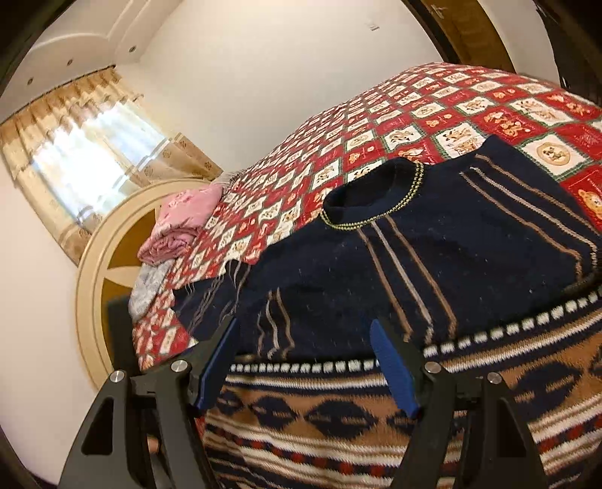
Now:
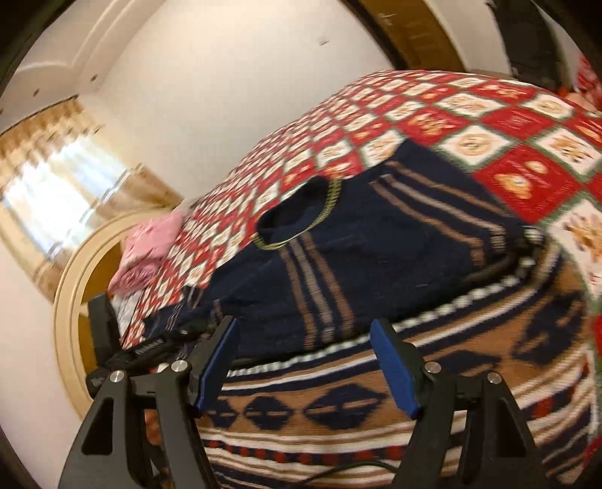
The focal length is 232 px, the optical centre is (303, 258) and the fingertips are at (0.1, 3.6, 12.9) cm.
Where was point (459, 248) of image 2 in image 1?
[562, 259]
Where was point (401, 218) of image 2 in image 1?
[498, 217]
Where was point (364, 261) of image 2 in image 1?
[459, 258]
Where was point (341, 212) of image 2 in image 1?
[426, 200]
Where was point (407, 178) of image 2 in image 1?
[501, 175]
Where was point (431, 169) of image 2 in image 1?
[523, 171]
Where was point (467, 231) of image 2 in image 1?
[565, 243]
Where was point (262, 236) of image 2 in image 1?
[328, 214]
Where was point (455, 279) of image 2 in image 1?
[554, 289]
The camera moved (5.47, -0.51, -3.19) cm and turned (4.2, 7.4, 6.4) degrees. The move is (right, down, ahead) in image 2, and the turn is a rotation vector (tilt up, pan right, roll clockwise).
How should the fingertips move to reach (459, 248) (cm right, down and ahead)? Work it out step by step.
Same point in image 1: (562, 259)
Lens distortion: too large to triangulate
Depth by eye ~ 14.5 cm
Right of the camera ~ 11.7 cm
Down from the camera ~ -0.8 cm
From the fingertips = (right, down, depth) - fingertips = (11.7, -0.8, 14.5) - (0.1, 3.6, 12.9) = (11.6, -4.4, 1.6) cm
If I closed now, would that point be between the fingertips? no
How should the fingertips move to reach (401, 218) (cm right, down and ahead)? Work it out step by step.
Same point in image 1: (498, 217)
Lens distortion: too large to triangulate
Depth by eye ~ 19.9 cm
Right of the camera ~ 9.1 cm
Down from the camera ~ -3.8 cm
From the fingertips = (right, down, depth) - fingertips = (9.1, -3.8, 19.9) - (0.1, 3.6, 12.9) = (9.0, -7.4, 7.0) cm
If I closed now, would that point be between the fingertips? no
